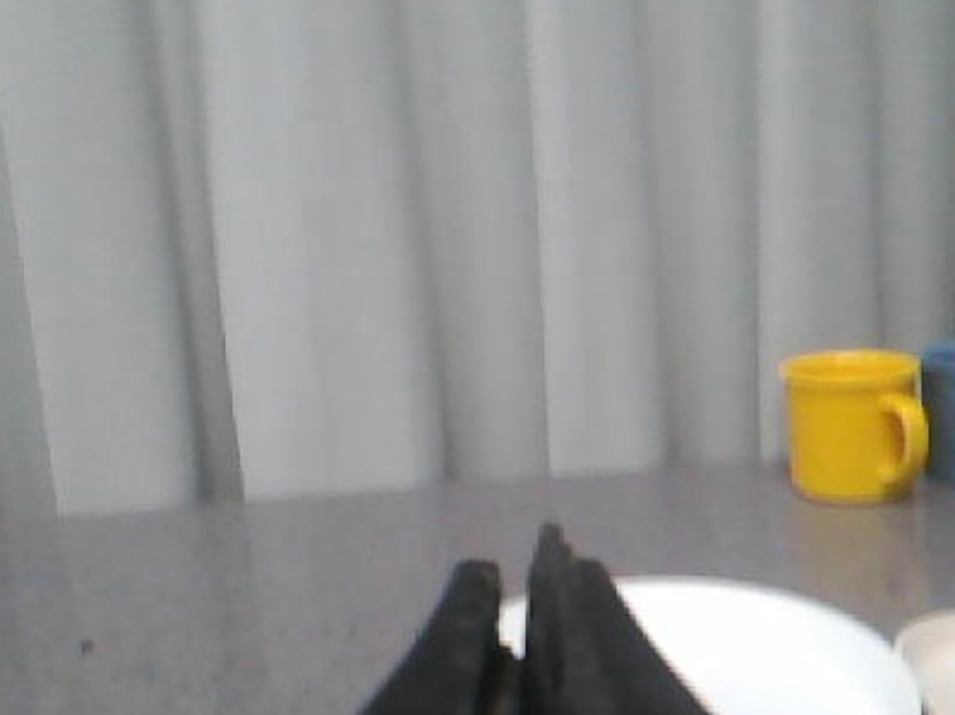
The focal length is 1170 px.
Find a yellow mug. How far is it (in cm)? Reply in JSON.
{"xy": [855, 411], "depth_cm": 63.4}
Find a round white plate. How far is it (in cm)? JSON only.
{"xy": [802, 682], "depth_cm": 44.2}
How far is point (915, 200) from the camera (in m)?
0.735
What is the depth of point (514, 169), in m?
0.722
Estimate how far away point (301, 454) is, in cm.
75.0
